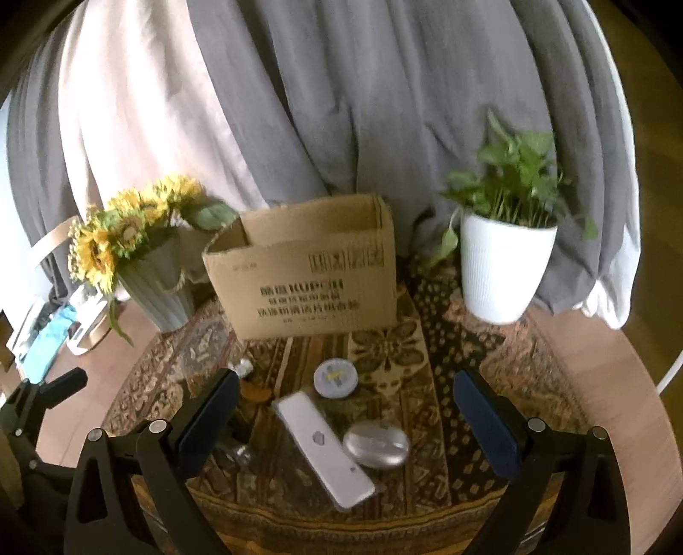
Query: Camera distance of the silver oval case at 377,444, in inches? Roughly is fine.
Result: That's 8 in.
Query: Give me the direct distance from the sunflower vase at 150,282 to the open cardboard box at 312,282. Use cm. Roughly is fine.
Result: Roughly 28 cm.
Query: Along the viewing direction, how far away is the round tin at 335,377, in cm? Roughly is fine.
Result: It's roughly 28 cm from the lens.
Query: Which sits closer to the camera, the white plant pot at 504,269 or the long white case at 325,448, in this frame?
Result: That's the long white case.
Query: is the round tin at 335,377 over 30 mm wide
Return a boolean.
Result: True
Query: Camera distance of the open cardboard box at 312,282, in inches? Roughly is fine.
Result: Somewhere near 12 in.
